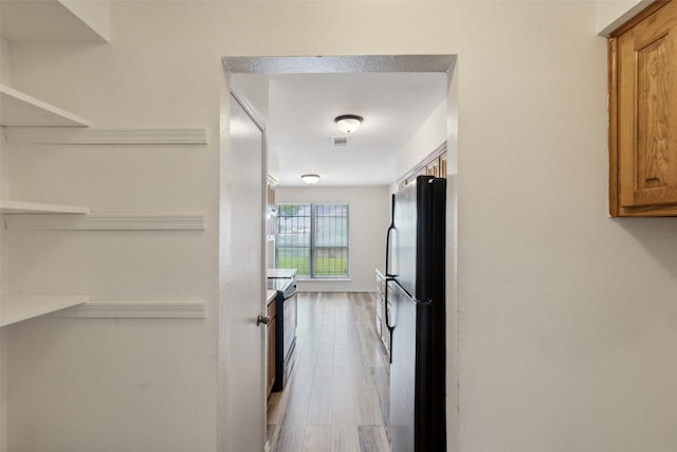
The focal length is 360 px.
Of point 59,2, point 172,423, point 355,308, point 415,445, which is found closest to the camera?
point 59,2

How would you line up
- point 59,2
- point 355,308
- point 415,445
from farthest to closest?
point 355,308 > point 415,445 > point 59,2

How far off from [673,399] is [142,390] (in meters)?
1.77

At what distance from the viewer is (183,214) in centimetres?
122

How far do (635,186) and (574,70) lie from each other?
43 centimetres

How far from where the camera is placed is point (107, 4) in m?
1.22

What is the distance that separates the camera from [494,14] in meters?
1.20

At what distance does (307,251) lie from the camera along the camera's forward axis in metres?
8.28

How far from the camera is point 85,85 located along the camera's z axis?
1233mm

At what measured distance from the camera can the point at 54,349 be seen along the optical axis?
1.23 m

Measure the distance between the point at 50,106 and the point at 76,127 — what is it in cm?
18

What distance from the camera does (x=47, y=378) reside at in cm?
123

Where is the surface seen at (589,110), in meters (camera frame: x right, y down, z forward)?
(0.83, -0.38, 1.19)

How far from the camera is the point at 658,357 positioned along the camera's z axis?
119 centimetres

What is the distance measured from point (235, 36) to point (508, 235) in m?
1.14

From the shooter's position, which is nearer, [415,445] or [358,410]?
[415,445]

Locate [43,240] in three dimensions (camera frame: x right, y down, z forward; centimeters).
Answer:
(-100, 5, 122)

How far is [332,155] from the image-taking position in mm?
4777

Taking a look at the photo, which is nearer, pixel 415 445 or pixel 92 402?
pixel 92 402

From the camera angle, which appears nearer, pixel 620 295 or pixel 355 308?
pixel 620 295

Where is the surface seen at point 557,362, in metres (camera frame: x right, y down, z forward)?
(0.73, 0.45, 1.20)

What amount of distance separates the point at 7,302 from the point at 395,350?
1789 mm

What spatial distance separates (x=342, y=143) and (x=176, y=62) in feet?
9.37
